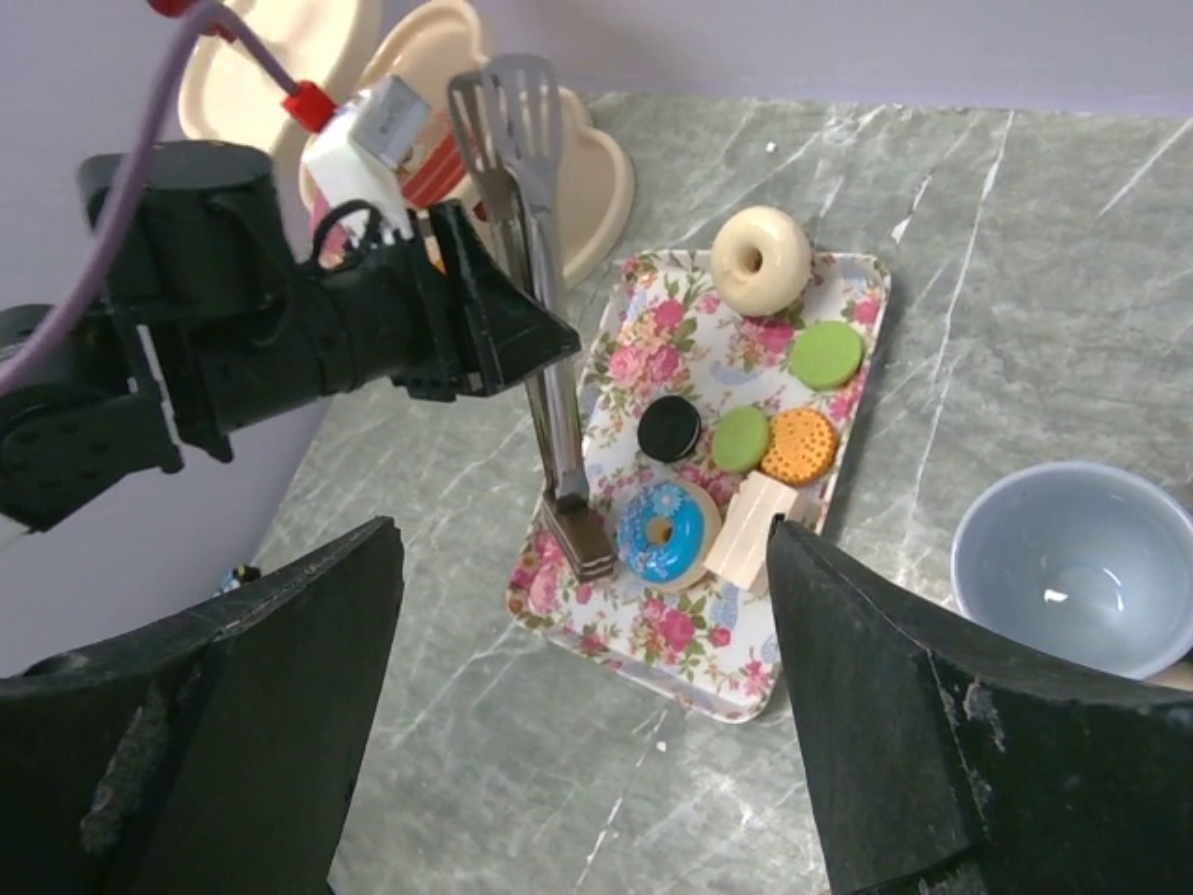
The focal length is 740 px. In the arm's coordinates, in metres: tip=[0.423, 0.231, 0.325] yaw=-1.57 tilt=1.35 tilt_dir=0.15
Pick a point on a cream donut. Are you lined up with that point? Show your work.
Cream donut: at (759, 247)
Going straight down, the gripper lands at: (935, 681)
Gap right in the picture ~ -0.049 m
Gap up in the picture ~ 0.263 m
Picture right, in the arm's axes = (cos(yaw), sin(yaw)) = (cos(-1.57), sin(-1.57)) = (0.001, -1.000)
Picture up, in the arm's axes = (-sin(yaw), cos(yaw)) = (1.000, 0.001)
Move = gap right * picture right + gap up * picture up = -0.049 * (0.001, -1.000) + 0.263 * (1.000, 0.001) = (0.263, 0.049) m
New position = tip + move = (0.423, 0.231) + (0.263, 0.049) = (0.686, 0.280) m
Length of the move = sqrt(0.263**2 + 0.049**2) = 0.268 m
Lined up (within 0.02 m)? 0.268 >= 0.02, so no
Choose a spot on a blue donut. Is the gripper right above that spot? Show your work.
Blue donut: at (660, 530)
Going straight down, the gripper lands at: (935, 681)
Gap right in the picture ~ -0.138 m
Gap up in the picture ~ 0.095 m
Picture right, in the arm's axes = (cos(yaw), sin(yaw)) = (cos(-1.57), sin(-1.57)) = (0.001, -1.000)
Picture up, in the arm's axes = (-sin(yaw), cos(yaw)) = (1.000, 0.001)
Move = gap right * picture right + gap up * picture up = -0.138 * (0.001, -1.000) + 0.095 * (1.000, 0.001) = (0.095, 0.138) m
New position = tip + move = (0.423, 0.231) + (0.095, 0.138) = (0.518, 0.369) m
Length of the move = sqrt(0.095**2 + 0.138**2) = 0.168 m
Lined up (within 0.02 m)? 0.168 >= 0.02, so no
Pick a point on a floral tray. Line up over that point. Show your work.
Floral tray: at (698, 644)
Going straight down, the gripper lands at: (935, 681)
Gap right in the picture ~ -0.134 m
Gap up in the picture ~ 0.030 m
Picture right, in the arm's axes = (cos(yaw), sin(yaw)) = (cos(-1.57), sin(-1.57)) = (0.001, -1.000)
Picture up, in the arm's axes = (-sin(yaw), cos(yaw)) = (1.000, 0.001)
Move = gap right * picture right + gap up * picture up = -0.134 * (0.001, -1.000) + 0.030 * (1.000, 0.001) = (0.030, 0.134) m
New position = tip + move = (0.423, 0.231) + (0.030, 0.134) = (0.453, 0.365) m
Length of the move = sqrt(0.030**2 + 0.134**2) = 0.137 m
Lined up before the move (within 0.02 m)? 0.137 >= 0.02, so no
